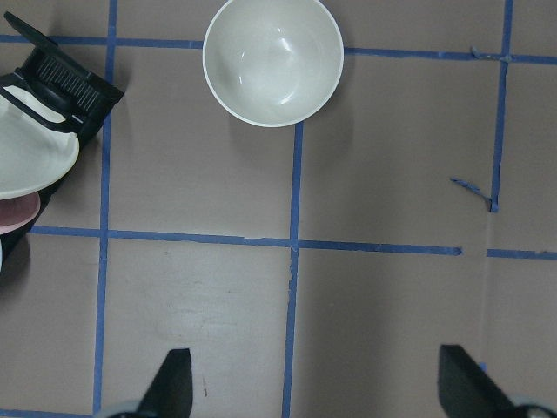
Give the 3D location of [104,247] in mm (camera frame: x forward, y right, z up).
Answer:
(508, -222, -47)

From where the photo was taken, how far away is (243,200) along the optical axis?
0.502 meters

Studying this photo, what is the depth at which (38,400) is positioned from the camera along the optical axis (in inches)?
20.27

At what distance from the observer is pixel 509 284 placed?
49.5 cm

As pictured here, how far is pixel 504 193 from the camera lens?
0.492m

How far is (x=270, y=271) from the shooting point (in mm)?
503

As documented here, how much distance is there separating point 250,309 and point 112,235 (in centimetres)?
19.6

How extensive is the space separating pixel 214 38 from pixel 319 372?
16.22 inches

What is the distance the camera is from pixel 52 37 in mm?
502

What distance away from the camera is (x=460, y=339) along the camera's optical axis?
1.638 feet

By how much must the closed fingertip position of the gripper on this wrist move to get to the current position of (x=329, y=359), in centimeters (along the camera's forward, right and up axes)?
(34.5, 4.8, -12.8)

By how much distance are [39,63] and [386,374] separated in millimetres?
576

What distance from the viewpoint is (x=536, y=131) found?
1.607 feet

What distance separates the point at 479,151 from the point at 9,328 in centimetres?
63.0

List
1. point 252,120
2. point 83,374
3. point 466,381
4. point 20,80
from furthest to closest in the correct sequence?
point 83,374
point 20,80
point 252,120
point 466,381

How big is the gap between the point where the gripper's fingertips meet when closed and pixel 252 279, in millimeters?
348

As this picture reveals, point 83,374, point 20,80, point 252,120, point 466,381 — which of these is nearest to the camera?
point 466,381

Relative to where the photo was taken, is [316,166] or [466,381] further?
[316,166]

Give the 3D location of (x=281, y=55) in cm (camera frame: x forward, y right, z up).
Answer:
(48.3, 0.1, 18.6)

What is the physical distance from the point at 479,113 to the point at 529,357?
1.008 feet

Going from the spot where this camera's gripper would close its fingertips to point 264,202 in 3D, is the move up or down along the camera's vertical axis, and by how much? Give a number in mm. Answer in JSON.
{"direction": "up", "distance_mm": 68}

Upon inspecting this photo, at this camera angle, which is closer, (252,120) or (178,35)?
(252,120)

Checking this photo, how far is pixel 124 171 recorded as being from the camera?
1.655 ft

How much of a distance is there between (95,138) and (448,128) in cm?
43.7

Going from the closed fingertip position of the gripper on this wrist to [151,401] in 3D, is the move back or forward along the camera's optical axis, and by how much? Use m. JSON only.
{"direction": "back", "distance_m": 0.049}

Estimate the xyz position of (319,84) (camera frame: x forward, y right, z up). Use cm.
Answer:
(45.6, 4.4, 14.3)

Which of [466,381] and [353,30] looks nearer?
[466,381]
